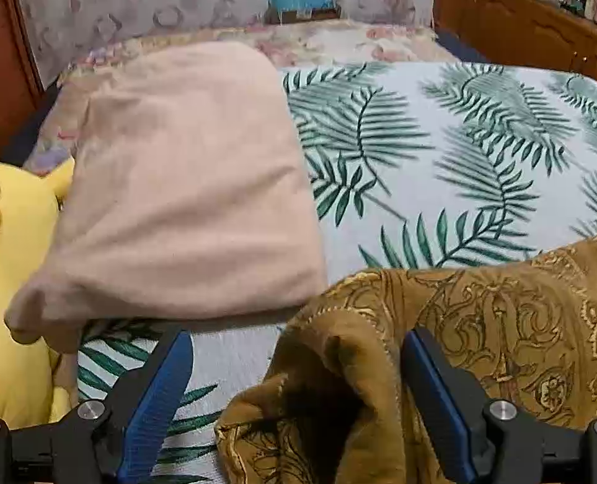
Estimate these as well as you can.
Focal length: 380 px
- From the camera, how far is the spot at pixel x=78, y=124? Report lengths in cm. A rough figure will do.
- From the viewpoint of this photo, the spot at pixel x=78, y=124 is 69cm away.
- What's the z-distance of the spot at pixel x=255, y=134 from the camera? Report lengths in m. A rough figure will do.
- Relative to the camera, the spot at pixel x=255, y=134 sits at a depth of 0.21m.
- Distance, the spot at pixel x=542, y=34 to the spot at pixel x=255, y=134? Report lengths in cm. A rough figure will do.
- Taking depth into account, the spot at pixel x=542, y=34 and the spot at pixel x=255, y=134 are 176cm apart.
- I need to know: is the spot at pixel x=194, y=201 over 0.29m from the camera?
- no
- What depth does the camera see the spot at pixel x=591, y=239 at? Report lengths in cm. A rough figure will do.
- The z-distance from the camera to the spot at pixel x=591, y=239 is 18cm.
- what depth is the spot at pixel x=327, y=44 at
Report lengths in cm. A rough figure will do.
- Along the camera's viewing axis, the spot at pixel x=327, y=44 is 111cm out.
